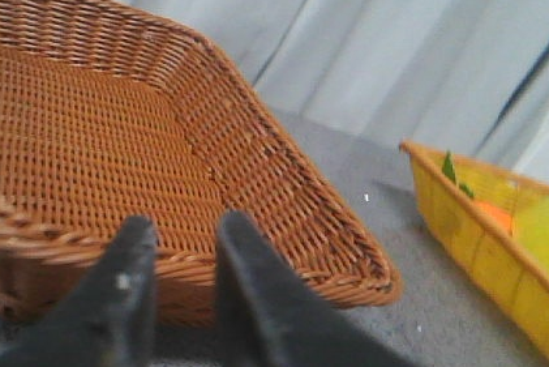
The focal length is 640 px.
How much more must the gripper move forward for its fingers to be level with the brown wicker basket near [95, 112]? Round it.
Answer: About 35 cm.
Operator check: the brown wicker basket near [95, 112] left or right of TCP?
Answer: Left, I think.
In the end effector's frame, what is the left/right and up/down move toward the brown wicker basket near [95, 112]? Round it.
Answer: Move 6 cm left and 10 cm down.
